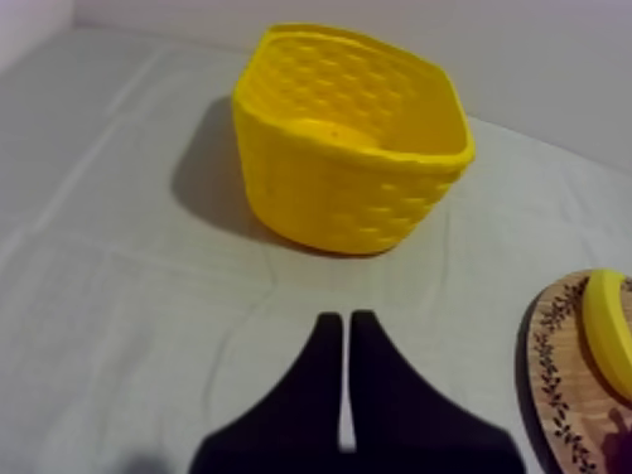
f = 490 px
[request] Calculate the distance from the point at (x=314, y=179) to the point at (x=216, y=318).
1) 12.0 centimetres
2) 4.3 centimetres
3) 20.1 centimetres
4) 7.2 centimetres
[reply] 1)
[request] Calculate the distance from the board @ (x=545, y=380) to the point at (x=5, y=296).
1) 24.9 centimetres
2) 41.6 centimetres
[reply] 2)
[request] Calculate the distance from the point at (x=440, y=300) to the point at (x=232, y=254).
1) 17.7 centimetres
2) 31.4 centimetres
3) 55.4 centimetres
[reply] 1)
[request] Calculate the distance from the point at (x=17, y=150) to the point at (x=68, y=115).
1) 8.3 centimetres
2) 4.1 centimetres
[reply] 1)
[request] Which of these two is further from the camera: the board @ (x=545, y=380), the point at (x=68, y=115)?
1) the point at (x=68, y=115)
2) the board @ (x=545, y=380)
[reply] 1)
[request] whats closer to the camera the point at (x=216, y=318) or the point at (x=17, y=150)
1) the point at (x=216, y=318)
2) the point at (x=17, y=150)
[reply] 1)
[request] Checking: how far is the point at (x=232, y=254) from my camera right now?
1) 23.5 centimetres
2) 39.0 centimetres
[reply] 2)
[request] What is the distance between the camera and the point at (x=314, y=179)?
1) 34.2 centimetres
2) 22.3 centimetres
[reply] 1)
